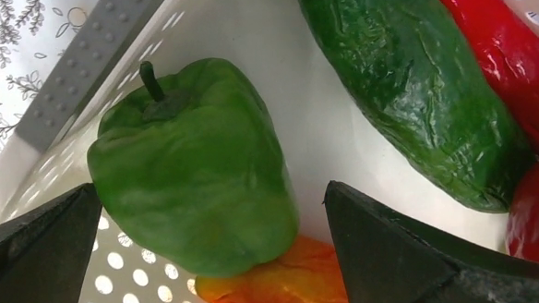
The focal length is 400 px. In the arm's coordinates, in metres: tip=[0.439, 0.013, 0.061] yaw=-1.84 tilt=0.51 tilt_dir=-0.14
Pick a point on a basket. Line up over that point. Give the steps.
Basket: pixel (211, 17)
Where the gripper would land: (212, 191)
Gap right in the image ≈ -0.004 m
Gap up in the image ≈ 0.059 m
Image right, in the arm's axes = (cos(yaw), sin(yaw)) = (cos(-1.84), sin(-1.84)) = (-0.266, -0.964)
Image up, in the arm's axes = (-sin(yaw), cos(yaw)) = (0.964, -0.266)
Move = gap right × image right + gap up × image up = -0.004 × (-0.266, -0.964) + 0.059 × (0.964, -0.266) = (0.058, -0.012) m
Goal = tip + move = (0.439, 0.013) + (0.058, -0.012) = (0.497, 0.001) m
Distance to move = √(0.058² + (-0.012)²) = 0.059 m
Lined up already (within 0.02 m)? 0.059 ≥ 0.02, so no
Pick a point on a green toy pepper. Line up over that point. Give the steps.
Green toy pepper: pixel (189, 176)
Where the gripper would land: (212, 191)
Gap right in the image ≈ -0.007 m
Gap up in the image ≈ 0.011 m
Image right, in the arm's axes = (cos(yaw), sin(yaw)) = (cos(-1.84), sin(-1.84)) = (-0.266, -0.964)
Image up, in the arm's axes = (-sin(yaw), cos(yaw)) = (0.964, -0.266)
Move = gap right × image right + gap up × image up = -0.007 × (-0.266, -0.964) + 0.011 × (0.964, -0.266) = (0.012, 0.004) m
Goal = tip + move = (0.439, 0.013) + (0.012, 0.004) = (0.451, 0.017) m
Distance to move = √(0.012² + 0.004²) = 0.013 m
Lined up already (within 0.02 m)? 0.013 < 0.02, so yes
